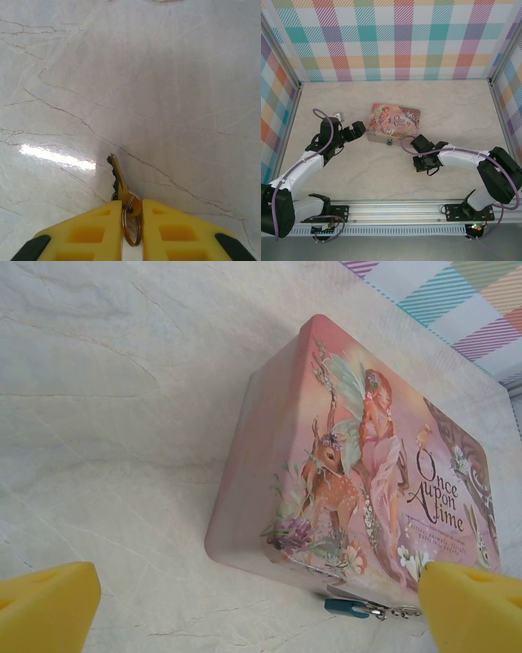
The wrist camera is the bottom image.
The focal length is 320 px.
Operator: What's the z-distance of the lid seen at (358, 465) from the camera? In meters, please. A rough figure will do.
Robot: 0.21
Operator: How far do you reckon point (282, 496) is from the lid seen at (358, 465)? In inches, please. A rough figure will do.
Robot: 3
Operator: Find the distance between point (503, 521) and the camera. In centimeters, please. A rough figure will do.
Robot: 51
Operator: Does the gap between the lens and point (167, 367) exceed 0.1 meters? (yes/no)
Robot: yes
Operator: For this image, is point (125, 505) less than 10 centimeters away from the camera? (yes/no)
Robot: no
